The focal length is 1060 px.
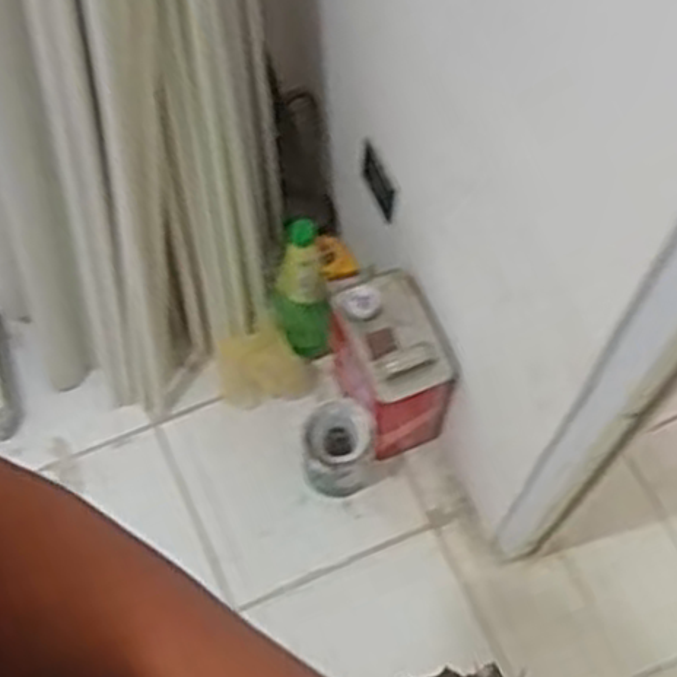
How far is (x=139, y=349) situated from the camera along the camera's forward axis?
1.610 metres

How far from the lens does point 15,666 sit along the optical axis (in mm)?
391

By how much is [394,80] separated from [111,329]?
1.834 ft

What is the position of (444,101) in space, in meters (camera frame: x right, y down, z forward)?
(0.147, -0.329, 1.498)

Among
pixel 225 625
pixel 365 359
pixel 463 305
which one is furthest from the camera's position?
pixel 463 305

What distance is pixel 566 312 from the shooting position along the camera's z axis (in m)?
1.491

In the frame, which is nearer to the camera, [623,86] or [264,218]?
[623,86]

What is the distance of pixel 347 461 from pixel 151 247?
1.437ft

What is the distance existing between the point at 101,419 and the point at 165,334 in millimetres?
163

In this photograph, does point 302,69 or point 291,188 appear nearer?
point 302,69

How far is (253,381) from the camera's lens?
1614mm

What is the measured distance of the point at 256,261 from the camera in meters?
1.608

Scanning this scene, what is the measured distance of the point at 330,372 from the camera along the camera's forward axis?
1.659 m

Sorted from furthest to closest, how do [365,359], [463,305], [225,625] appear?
[463,305] > [365,359] > [225,625]

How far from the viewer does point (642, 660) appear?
1450 mm

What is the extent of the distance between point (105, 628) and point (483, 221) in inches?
46.80

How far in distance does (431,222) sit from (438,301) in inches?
4.52

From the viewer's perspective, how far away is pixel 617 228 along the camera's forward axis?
144.8cm

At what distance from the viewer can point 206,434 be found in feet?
5.258

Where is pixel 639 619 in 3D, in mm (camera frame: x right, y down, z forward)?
(426, 398, 1480)

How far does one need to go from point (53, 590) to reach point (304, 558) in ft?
3.808

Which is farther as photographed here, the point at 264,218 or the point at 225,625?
the point at 264,218

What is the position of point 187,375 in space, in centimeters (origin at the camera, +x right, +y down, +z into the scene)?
(-23.1, 5.8, 160.8)
